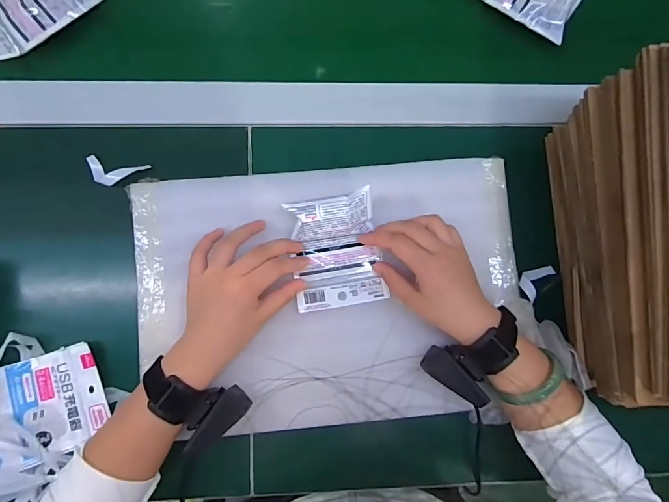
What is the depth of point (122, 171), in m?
0.408
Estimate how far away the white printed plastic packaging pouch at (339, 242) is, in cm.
39.7
